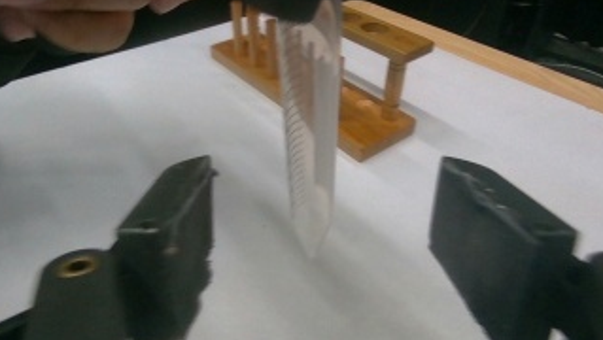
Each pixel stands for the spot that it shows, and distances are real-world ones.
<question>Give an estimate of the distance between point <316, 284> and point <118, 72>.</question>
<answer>33.5 cm</answer>
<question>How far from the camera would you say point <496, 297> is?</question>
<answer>7.9 cm</answer>
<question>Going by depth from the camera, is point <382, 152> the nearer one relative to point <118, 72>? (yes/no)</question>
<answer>yes</answer>
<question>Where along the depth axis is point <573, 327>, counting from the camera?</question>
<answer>6.8 cm</answer>
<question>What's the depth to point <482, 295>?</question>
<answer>8.4 cm</answer>
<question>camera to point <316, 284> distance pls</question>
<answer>24.8 cm</answer>
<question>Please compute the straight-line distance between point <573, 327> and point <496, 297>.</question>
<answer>1.3 cm</answer>
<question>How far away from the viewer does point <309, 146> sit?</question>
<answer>12.5 cm</answer>
